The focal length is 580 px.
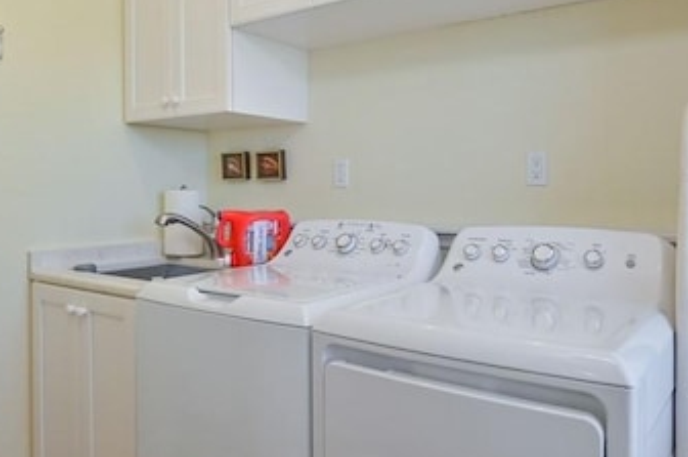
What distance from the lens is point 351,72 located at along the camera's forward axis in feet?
7.19

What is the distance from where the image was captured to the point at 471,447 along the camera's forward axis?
3.35 feet

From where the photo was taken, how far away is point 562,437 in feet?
3.05

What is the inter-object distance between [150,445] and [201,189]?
1.36 m

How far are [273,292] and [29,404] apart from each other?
1349 mm

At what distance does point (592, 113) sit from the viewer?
1640 millimetres

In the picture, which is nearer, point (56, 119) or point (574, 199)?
point (574, 199)

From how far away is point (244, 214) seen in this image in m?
2.22

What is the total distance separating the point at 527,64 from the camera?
1.76 meters

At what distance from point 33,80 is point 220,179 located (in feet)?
2.69

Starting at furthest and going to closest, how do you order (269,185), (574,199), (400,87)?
(269,185) > (400,87) > (574,199)

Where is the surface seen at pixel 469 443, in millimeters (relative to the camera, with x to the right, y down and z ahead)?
(223, 371, 1023)

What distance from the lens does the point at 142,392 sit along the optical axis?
64.7 inches

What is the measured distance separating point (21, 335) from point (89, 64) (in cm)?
104

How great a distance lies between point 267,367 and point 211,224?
1.38 m

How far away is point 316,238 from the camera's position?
1994mm

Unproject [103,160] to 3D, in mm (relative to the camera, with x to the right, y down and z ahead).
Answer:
(-948, -278, 2415)

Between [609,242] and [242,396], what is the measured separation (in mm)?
955

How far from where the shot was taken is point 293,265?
76.9 inches

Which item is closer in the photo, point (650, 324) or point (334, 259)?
point (650, 324)

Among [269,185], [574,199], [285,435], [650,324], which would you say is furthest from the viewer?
[269,185]

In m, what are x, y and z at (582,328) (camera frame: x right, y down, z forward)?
(0.44, 0.18, 1.06)

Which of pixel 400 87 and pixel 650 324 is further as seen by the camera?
pixel 400 87
